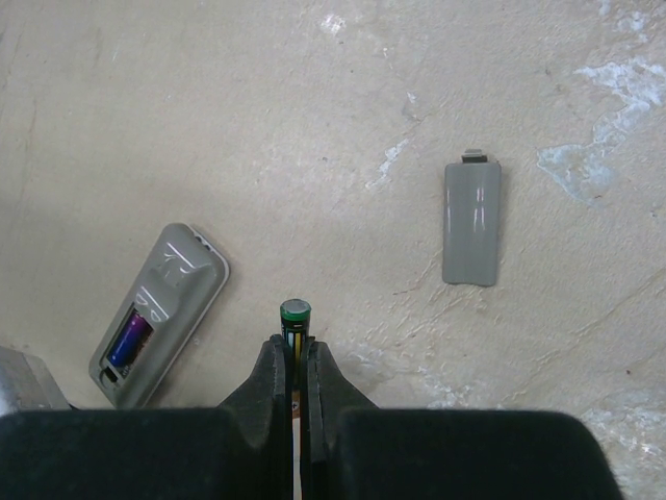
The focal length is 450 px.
Given the cover located at [471, 221] and the remote located at [168, 295], the farther one from the lens is the remote.
Looking at point [91, 129] and point [385, 230], the camera sits closer to point [385, 230].
The direct distance between the remote located at [168, 295] and the cover located at [471, 221] works out to 17.3 centimetres.
distance from point [385, 230] to point [322, 138] is roughly 6.0 centimetres
Point [21, 468] appears at a camera distance of 2.9 centimetres.
